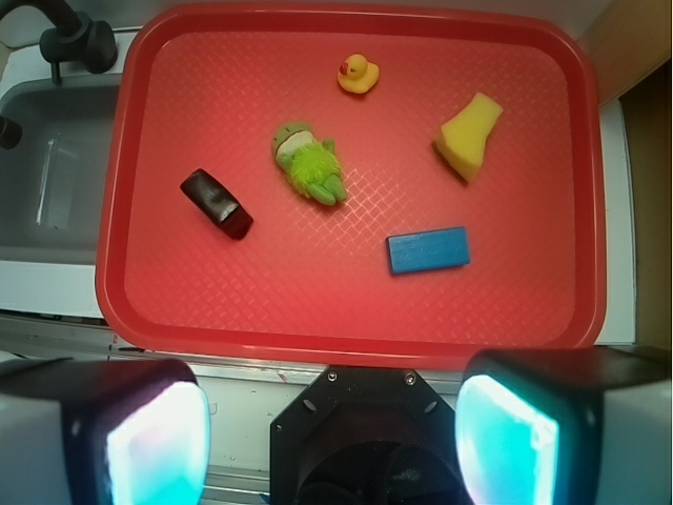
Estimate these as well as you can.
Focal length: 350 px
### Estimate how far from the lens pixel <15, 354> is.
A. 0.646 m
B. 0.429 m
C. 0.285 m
C

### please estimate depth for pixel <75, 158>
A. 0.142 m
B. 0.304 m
B

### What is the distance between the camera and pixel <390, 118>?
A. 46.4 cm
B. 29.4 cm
B

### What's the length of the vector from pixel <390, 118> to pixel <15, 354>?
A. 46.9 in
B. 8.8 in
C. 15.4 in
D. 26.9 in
C

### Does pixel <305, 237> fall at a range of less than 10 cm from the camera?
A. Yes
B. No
B

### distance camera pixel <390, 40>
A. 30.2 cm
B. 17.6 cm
A

